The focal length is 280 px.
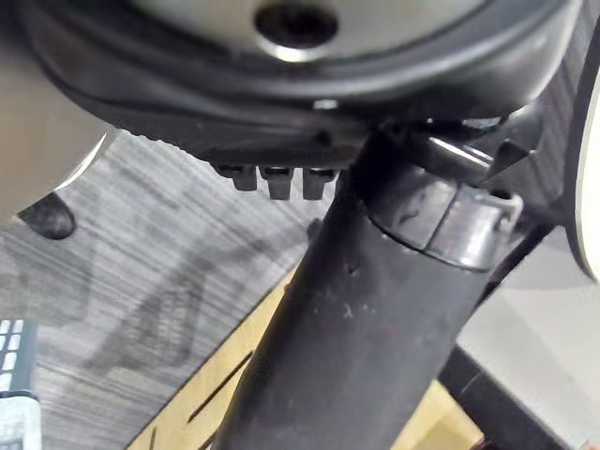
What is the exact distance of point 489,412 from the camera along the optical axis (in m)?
0.260

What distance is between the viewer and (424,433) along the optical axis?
0.285 m

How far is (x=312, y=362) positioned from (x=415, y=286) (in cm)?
2.1

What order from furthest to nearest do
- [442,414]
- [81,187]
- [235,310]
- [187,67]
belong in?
[235,310] → [81,187] → [442,414] → [187,67]

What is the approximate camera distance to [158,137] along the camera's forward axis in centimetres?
5.5

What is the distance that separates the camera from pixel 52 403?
0.713 m

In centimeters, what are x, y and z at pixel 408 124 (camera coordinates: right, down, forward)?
(1.4, -1.8, 4.2)

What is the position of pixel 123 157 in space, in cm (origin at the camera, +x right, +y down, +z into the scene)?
(-37.2, -16.6, 54.7)

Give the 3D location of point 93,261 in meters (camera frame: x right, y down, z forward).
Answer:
(-0.479, 0.041, 0.608)

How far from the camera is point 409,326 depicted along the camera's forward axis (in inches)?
1.77

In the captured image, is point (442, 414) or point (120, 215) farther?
point (120, 215)

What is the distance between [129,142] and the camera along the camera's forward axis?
0.540 metres

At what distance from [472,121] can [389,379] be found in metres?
0.042

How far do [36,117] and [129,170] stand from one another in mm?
576

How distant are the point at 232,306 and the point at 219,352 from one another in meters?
0.131

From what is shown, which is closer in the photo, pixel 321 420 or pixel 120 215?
pixel 321 420

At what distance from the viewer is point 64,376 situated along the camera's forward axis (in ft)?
2.276

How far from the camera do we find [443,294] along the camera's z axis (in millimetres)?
45

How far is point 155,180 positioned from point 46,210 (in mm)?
204

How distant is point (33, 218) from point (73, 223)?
6.3cm

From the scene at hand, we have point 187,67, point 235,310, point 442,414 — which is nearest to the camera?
point 187,67

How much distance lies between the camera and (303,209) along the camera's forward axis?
2.300ft

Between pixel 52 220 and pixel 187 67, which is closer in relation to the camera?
pixel 187 67
